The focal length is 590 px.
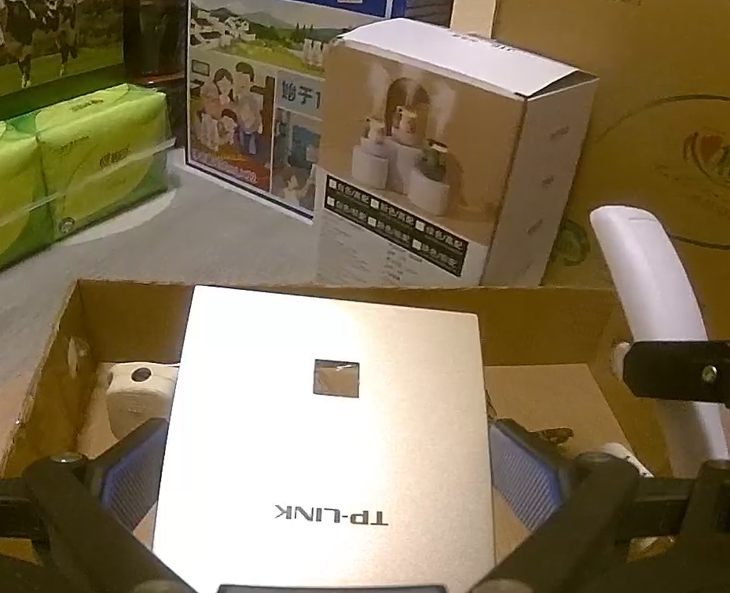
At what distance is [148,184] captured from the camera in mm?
487

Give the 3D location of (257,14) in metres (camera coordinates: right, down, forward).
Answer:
(-0.085, -0.229, 0.431)

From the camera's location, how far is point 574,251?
0.44 m

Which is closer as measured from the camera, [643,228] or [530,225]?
[643,228]

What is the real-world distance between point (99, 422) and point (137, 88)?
31.7 centimetres

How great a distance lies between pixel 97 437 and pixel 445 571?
0.23 m

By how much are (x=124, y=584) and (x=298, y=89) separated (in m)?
0.43

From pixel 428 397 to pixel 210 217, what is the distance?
0.38 meters

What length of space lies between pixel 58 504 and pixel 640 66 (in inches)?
15.79

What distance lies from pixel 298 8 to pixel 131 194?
8.30 inches

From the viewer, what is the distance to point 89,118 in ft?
1.34

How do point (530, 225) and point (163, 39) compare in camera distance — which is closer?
point (530, 225)

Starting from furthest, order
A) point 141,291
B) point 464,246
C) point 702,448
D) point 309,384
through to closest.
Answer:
point 464,246 > point 141,291 > point 702,448 > point 309,384

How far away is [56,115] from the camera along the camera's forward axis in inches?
15.84

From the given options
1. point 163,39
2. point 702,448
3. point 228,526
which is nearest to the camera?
point 228,526

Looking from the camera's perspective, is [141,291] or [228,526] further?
[141,291]

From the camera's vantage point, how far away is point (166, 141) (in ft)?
1.58

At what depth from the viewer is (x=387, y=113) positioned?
324mm

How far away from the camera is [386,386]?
15.2cm

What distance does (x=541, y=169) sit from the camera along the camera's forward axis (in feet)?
1.08

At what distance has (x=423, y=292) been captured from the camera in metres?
0.33

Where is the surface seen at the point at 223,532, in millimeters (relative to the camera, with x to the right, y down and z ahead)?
(-32, 55, 124)

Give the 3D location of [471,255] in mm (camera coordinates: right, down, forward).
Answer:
(61, -23, 329)
